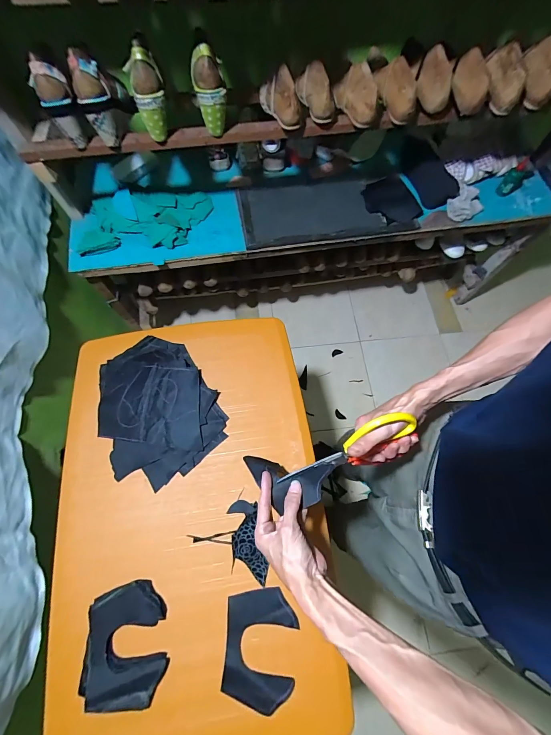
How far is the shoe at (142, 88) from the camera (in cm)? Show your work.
Edge pixels: (131, 41), (167, 138)
Physical size across the view ≈ 21.4 cm
Apparent size = sqrt((167 - 131)^2 + (138 - 41)^2) = 103 px
Focal length ≈ 310 px
Distance from the camera = focal length * physical size / apparent size = 310 * 21.4 / 103 = 64.4 cm
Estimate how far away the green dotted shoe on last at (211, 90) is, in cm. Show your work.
Edge pixels: (198, 43), (221, 137)
Physical size across the view ≈ 20.2 cm
Apparent size = sqrt((221 - 198)^2 + (137 - 43)^2) = 97 px
Distance from the camera = focal length * physical size / apparent size = 310 * 20.2 / 97 = 64.6 cm
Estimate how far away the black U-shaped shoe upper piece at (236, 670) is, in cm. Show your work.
Edge pixels: (274, 587), (263, 715)
Physical size across the view ≈ 20.8 cm
Apparent size = sqrt((274 - 263)^2 + (715 - 587)^2) = 128 px
Distance from the camera = focal length * physical size / apparent size = 310 * 20.8 / 128 = 50.4 cm
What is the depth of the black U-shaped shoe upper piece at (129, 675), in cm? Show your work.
Edge pixels: (126, 583), (125, 711)
Physical size across the view ≈ 20.6 cm
Apparent size = sqrt((126 - 125)^2 + (711 - 583)^2) = 128 px
Distance from the camera = focal length * physical size / apparent size = 310 * 20.6 / 128 = 49.9 cm
